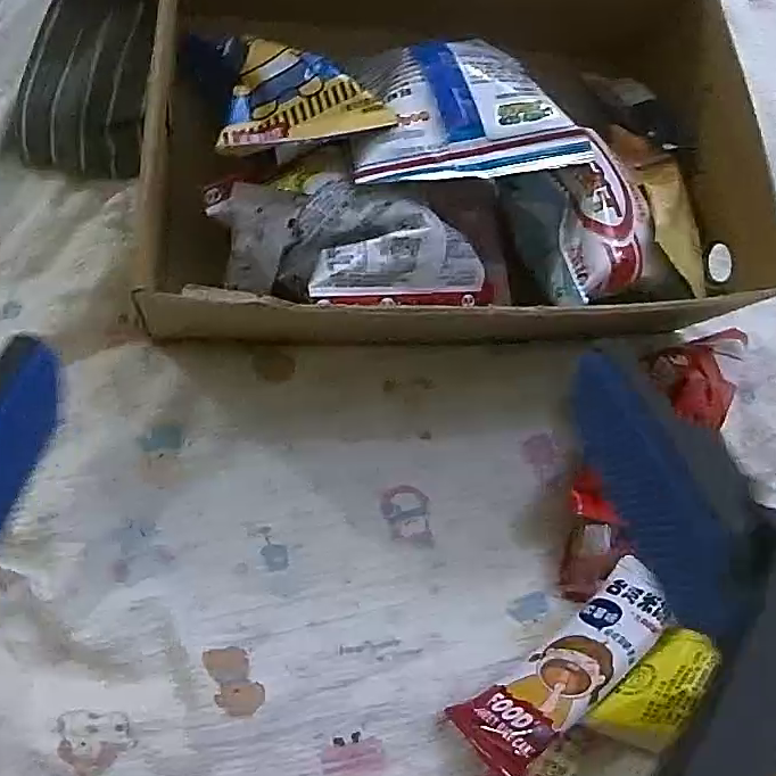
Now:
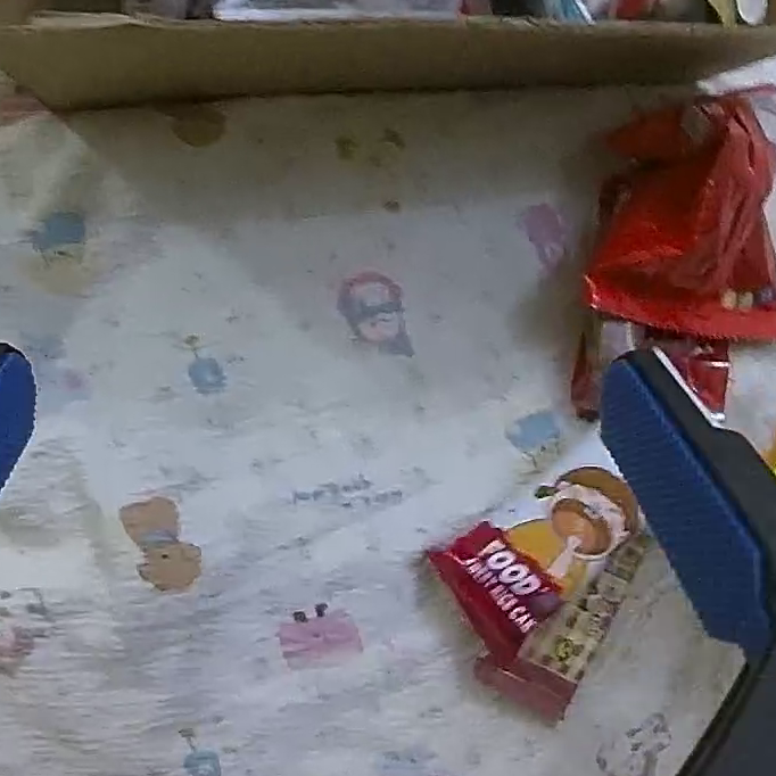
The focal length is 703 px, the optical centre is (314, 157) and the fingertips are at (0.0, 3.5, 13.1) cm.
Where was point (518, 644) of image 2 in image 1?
[514, 765]
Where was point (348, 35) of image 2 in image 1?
[410, 319]
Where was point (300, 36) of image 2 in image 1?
[367, 314]
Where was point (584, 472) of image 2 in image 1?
[567, 640]
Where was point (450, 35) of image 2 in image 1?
[478, 317]
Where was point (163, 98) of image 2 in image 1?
[245, 339]
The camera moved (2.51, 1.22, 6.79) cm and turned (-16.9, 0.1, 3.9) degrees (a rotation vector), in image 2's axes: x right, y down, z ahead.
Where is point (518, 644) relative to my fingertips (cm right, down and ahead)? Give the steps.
Same point in image 1: (514, 765)
Lens distortion: too large to triangulate
Depth by eye ≈ 15.6 cm
Right of the camera ≈ 5.7 cm
Down from the camera ≈ 13.6 cm
From the fingertips = (right, down, depth) - fingertips = (5.7, 13.6, 15.6) - (0.0, 3.5, 13.1) = (5.7, 10.1, 2.5) cm
Between the fingers? no
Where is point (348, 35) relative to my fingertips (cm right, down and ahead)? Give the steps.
Same point in image 1: (410, 319)
Lens distortion: too large to triangulate
Depth by eye ≈ 17.2 cm
Right of the camera = (x - centre x) × depth / focal length = (348 - 314) × 17.2 / 703 = 0.8 cm
Down from the camera = (y - centre y) × depth / focal length = (35 - 157) × 17.2 / 703 = -3.0 cm
From the fingertips = (right, down, depth) - fingertips = (0.8, -3.0, 17.2) - (0.0, 3.5, 13.1) = (0.8, -6.5, 4.1) cm
Between the fingers? no
